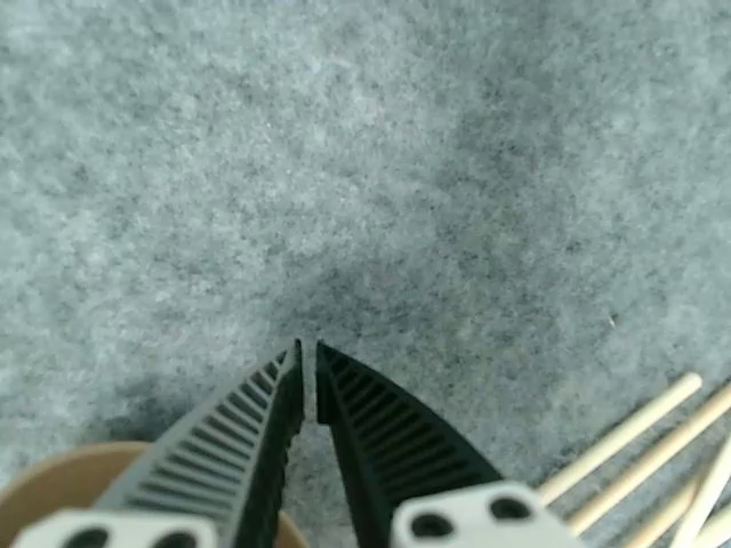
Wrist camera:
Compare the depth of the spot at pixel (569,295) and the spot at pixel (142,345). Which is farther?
spot at pixel (569,295)
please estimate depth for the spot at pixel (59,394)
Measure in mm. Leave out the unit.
118
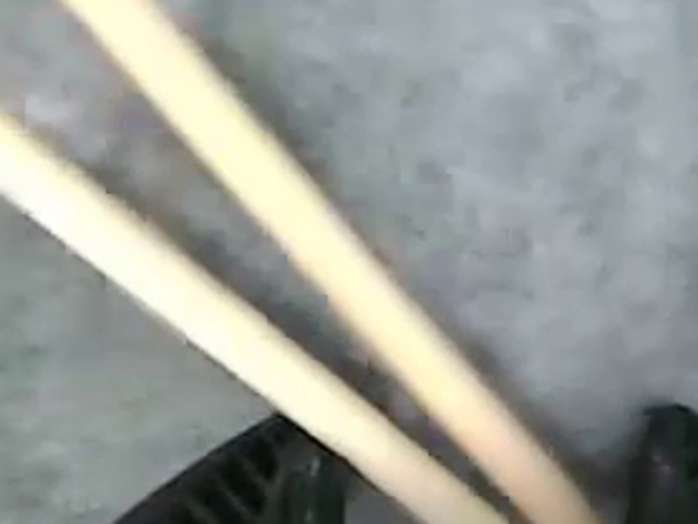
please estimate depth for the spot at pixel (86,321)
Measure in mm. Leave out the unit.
133
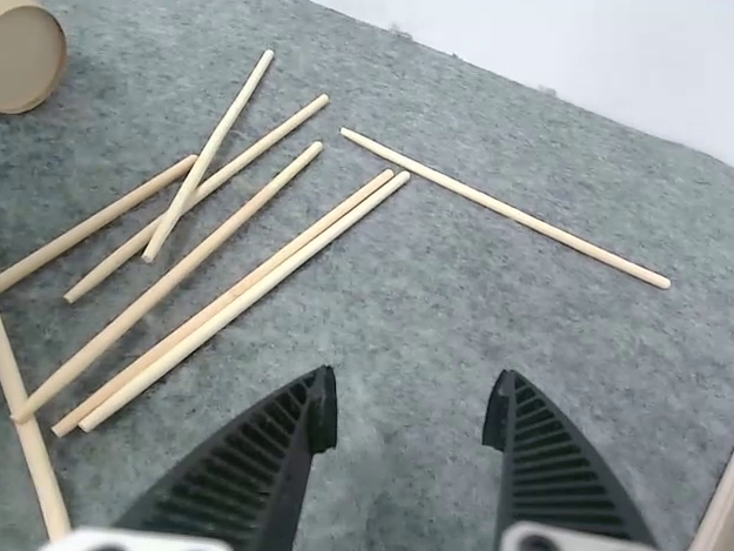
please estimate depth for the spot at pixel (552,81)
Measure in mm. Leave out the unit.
393
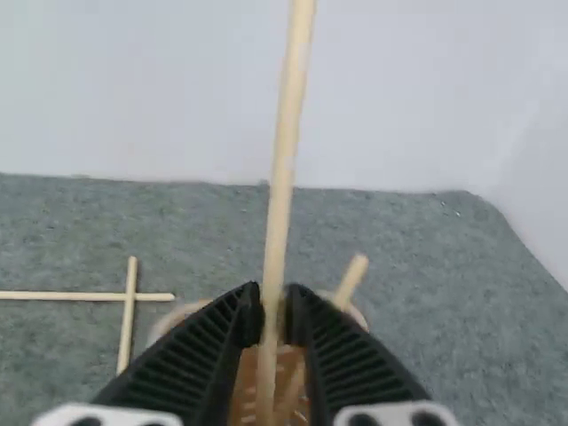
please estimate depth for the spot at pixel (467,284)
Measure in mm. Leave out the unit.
393
